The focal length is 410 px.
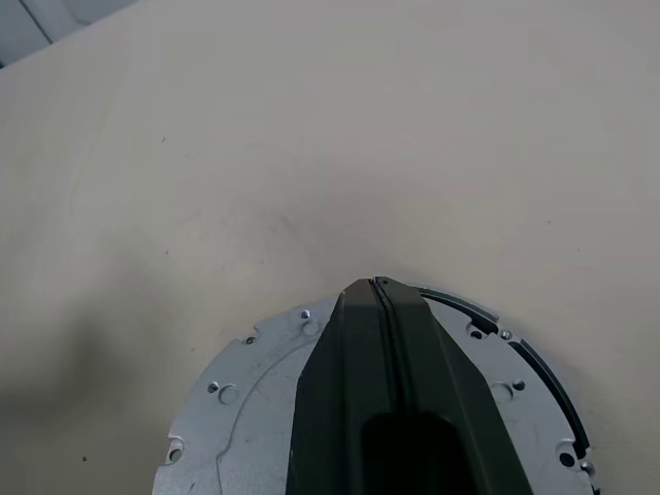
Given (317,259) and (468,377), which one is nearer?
(468,377)

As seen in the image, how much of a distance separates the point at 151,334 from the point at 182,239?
4.4 cm

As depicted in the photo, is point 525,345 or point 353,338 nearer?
point 353,338

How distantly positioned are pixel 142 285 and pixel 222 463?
11.3cm

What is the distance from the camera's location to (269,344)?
3.90 inches

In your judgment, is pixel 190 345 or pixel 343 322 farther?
pixel 190 345

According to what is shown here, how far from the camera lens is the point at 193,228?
0.18 metres

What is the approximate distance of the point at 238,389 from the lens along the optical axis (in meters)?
0.09

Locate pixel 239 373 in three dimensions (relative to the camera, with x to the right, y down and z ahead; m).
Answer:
(-0.019, 0.029, 0.093)

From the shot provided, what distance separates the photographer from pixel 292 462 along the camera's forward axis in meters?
0.06

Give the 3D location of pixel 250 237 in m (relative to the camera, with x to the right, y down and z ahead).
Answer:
(-0.032, -0.004, 0.174)

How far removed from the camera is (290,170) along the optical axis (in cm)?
18.8

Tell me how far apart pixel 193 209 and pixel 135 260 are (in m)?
0.03

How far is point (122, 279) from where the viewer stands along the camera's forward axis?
6.86 inches

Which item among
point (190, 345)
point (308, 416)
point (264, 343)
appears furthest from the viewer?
point (190, 345)

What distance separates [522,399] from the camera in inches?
3.23

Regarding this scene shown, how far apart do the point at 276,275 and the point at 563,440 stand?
0.358 feet

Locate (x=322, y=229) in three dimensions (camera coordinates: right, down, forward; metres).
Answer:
(-0.001, -0.007, 0.168)

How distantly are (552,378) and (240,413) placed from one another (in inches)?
3.14

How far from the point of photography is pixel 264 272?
163 millimetres

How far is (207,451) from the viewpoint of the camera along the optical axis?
0.258 ft

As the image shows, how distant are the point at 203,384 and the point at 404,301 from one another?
0.166 feet

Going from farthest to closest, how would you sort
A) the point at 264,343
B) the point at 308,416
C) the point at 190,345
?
the point at 190,345
the point at 264,343
the point at 308,416
